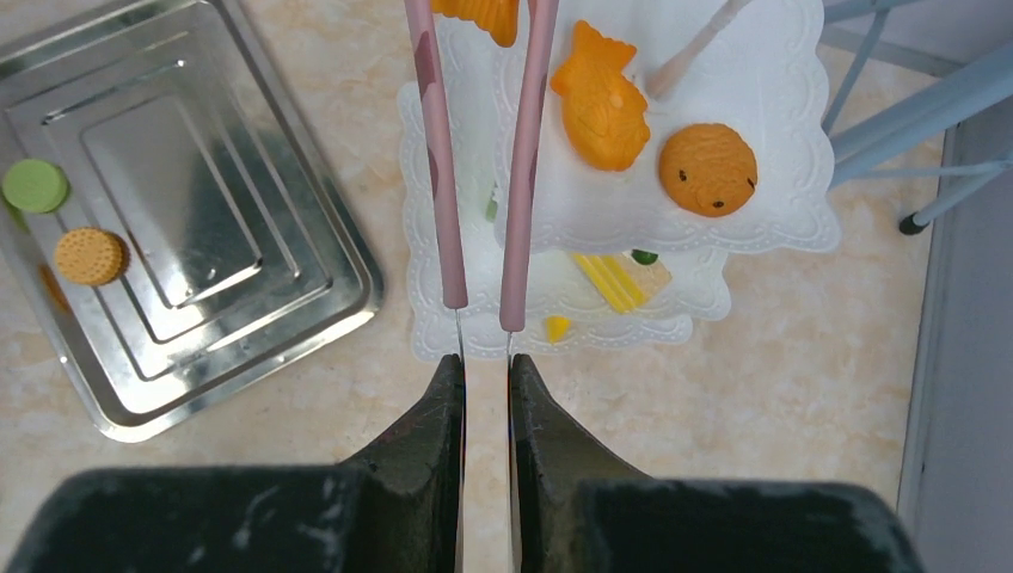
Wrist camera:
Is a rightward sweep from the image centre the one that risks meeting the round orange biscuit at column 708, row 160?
yes
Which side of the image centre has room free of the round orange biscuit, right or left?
left
